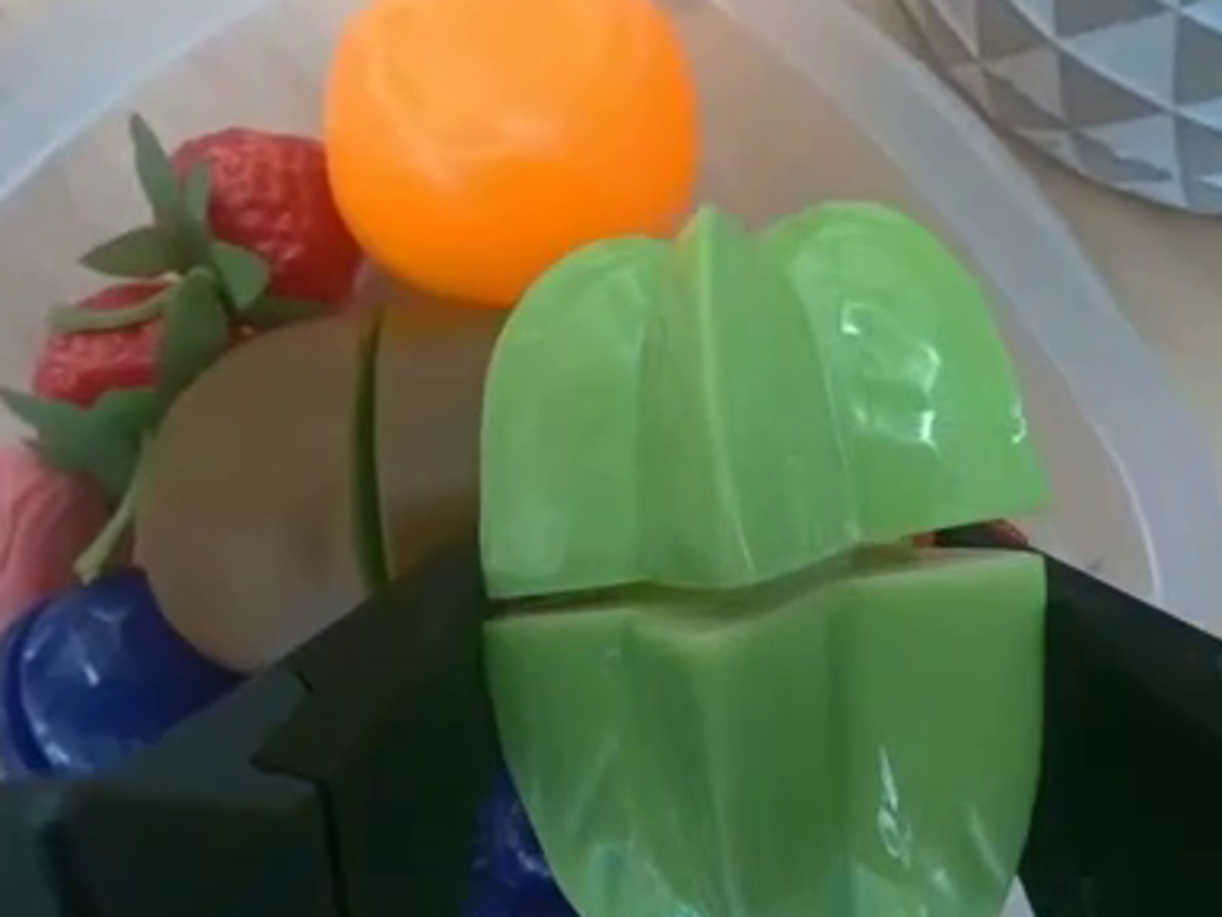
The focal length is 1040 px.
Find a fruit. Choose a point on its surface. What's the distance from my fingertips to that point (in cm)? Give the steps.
Where the fingertips would meet: at (724, 561), depth ≈ 10.9 cm
Fruit: at (510, 97), depth ≈ 12.6 cm
Ahead = object depth − fingertip depth = 12.6 − 10.9 = 1.7 cm
Right of the fingertips ≈ -2.4 cm
Down from the fingertips ≈ -5.4 cm
Total distance = √(ahead² + right² + down²) = √(1.7² + (-2.4)² + (-5.4)²) = 6.1 cm
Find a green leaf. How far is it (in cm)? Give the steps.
Location: (135, 256)
Opposite edges: (88, 266), (168, 246)
Apparent span = √((168 − 88)² + (266 − 246)²) = 82 px
Physical span ≈ 1.2 cm
Distance from the camera = focal length × physical span / apparent span = 1040 × 1.2 / 82 = 15.2 cm
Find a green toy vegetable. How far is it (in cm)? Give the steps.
Location: (765, 670)
Opposite edges: (488, 577), (1042, 577)
Apparent span = 1042 − 488 = 554 px
Physical span ≈ 4.7 cm
Distance from the camera = focal length × physical span / apparent span = 1040 × 4.7 / 554 = 8.8 cm
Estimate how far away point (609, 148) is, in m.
0.13
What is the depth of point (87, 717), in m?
0.13
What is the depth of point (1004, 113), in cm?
16.6
